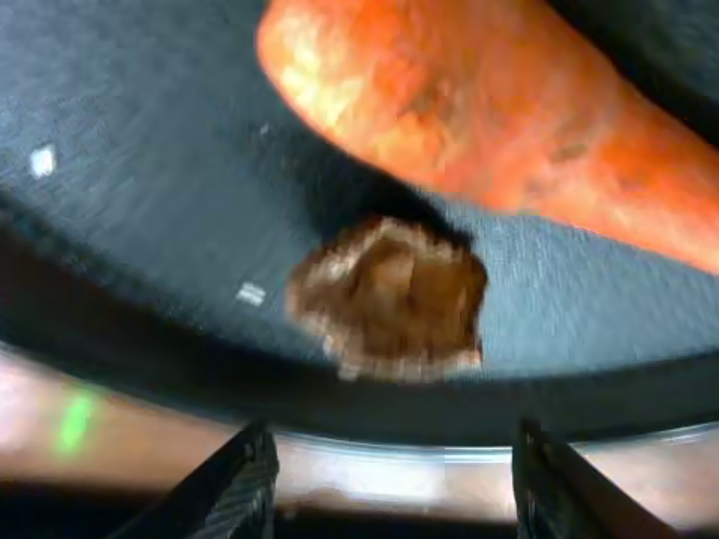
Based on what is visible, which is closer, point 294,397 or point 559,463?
point 559,463

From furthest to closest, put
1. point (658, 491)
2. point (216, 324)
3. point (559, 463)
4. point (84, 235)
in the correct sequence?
1. point (658, 491)
2. point (216, 324)
3. point (84, 235)
4. point (559, 463)

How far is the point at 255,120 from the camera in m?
0.097

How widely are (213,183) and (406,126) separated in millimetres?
53

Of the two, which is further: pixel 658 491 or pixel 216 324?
pixel 658 491

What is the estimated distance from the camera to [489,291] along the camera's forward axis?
0.133m

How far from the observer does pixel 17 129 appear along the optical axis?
97mm

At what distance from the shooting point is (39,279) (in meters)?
0.116

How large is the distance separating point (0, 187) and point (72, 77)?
32 mm

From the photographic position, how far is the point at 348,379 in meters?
0.149

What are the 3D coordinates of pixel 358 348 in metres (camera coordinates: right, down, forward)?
(0.000, 0.016, 0.101)

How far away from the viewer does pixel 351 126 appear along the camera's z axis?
2.78 inches

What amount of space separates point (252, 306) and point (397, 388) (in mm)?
53

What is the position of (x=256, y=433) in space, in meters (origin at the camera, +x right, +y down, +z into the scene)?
(-0.018, 0.029, 0.086)

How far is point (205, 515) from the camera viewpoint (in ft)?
0.209

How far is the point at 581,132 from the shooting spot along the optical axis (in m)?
0.073

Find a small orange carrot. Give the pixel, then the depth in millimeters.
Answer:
(519,122), 70 millimeters

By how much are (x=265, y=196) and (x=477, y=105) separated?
56 mm
